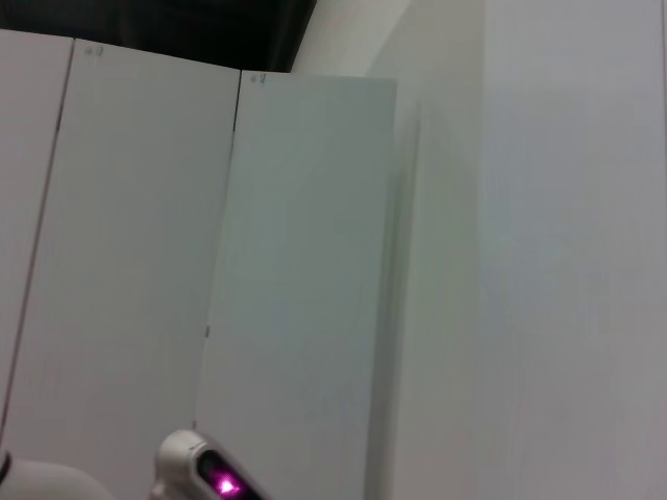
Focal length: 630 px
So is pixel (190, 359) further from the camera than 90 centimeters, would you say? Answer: Yep
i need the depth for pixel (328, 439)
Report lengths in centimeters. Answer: 135.4 centimeters
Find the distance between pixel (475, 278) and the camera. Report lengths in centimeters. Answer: 98.6 centimeters
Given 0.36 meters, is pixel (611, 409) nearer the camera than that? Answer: Nope
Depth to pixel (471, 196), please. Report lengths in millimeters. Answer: 1086 millimeters
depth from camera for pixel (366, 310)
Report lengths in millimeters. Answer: 1399 millimeters
